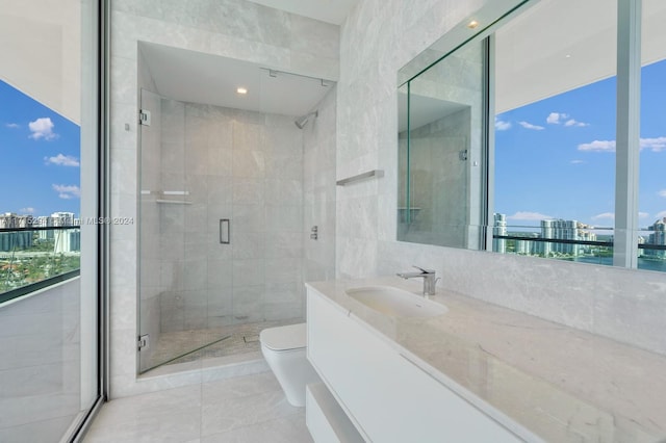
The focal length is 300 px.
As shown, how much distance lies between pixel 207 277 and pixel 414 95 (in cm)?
219

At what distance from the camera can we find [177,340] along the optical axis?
2.43m

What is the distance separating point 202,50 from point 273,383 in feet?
7.76

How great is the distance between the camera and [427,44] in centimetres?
154

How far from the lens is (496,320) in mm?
940

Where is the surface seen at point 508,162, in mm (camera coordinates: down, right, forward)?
(-215, 642, 1102)

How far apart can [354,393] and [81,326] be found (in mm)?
1599

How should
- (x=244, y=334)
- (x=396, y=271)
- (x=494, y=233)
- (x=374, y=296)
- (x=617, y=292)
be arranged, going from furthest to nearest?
(x=244, y=334) > (x=396, y=271) > (x=374, y=296) > (x=494, y=233) > (x=617, y=292)

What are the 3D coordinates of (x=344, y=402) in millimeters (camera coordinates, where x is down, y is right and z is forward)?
(660, 44, 1094)

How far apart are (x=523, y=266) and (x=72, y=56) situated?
226 cm

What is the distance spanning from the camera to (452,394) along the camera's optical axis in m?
0.60

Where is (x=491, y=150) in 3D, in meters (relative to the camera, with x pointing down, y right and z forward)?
(-0.28, 0.62, 1.17)

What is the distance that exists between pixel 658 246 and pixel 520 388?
0.53m

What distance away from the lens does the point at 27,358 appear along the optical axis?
3.77ft

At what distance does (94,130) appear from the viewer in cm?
179

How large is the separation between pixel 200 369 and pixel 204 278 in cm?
78

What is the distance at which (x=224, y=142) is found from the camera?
2637 mm

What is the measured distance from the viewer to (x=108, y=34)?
6.11ft

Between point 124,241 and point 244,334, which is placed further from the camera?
point 244,334

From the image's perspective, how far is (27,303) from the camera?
1.13m

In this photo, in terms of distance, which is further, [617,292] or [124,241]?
[124,241]

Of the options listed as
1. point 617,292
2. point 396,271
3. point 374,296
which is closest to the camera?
point 617,292

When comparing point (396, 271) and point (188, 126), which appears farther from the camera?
point (188, 126)
